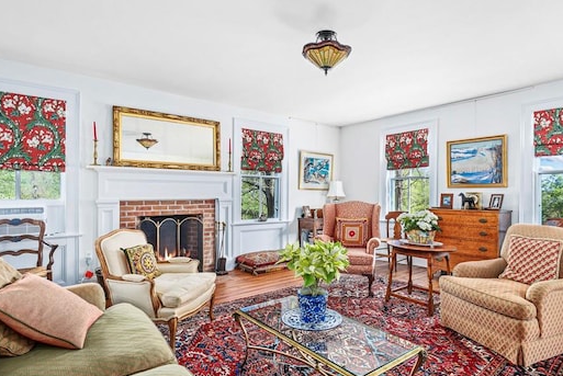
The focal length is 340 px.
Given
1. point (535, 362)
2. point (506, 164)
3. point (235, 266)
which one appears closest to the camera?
point (535, 362)

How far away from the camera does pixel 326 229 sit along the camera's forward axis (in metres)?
4.68

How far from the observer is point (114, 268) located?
290cm

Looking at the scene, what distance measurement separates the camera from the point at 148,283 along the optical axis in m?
2.51

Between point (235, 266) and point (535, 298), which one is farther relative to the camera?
point (235, 266)

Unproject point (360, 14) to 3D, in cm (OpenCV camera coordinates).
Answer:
(60, -131, 255)

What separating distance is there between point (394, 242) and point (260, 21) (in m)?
2.52

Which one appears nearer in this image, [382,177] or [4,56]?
[4,56]

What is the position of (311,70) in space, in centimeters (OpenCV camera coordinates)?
(33, -129, 371)

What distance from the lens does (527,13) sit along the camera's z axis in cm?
246

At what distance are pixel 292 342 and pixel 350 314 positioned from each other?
1529 millimetres

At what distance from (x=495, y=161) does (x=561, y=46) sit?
1773 mm

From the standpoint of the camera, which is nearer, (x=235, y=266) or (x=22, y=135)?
(x=22, y=135)

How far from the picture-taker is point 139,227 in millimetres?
4500

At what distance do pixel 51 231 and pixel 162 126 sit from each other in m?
1.80

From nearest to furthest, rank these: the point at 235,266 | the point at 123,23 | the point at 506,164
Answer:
the point at 123,23, the point at 506,164, the point at 235,266

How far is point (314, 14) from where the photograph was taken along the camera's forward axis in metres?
2.57

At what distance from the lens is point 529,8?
2.39m

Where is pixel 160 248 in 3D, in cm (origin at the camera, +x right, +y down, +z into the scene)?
(-164, 83, 468)

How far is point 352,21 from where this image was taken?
2645 millimetres

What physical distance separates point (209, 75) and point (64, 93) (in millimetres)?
1644

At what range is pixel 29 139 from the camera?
3.76 metres

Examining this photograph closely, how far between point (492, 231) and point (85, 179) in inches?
195
